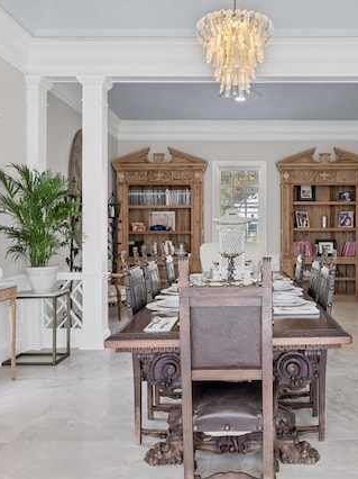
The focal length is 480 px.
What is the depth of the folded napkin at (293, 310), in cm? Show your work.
Opposite edges: (272, 312), (319, 310)
Actual size ≈ 24.0 cm
Apparent size = sqrt((319 - 272)^2 + (312 - 310)^2) = 47 px
Depth = focal length * actual size / apparent size = 480 * 24.0 / 47 = 245.1 cm
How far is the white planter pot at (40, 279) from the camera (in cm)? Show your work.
Opposite edges: (25, 270), (58, 270)
Actual size ≈ 29.2 cm
Apparent size = 58 - 25 = 33 px
Depth = focal length * actual size / apparent size = 480 * 29.2 / 33 = 424.7 cm
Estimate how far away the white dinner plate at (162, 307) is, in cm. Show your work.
Opposite edges: (146, 307), (178, 307)
Actual size ≈ 17.5 cm
Apparent size = 178 - 146 = 32 px
Depth = focal length * actual size / apparent size = 480 * 17.5 / 32 = 262.5 cm
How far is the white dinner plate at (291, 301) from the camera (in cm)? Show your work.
Opposite edges: (272, 300), (306, 300)
Actual size ≈ 18.7 cm
Apparent size = 306 - 272 = 34 px
Depth = focal length * actual size / apparent size = 480 * 18.7 / 34 = 264.0 cm
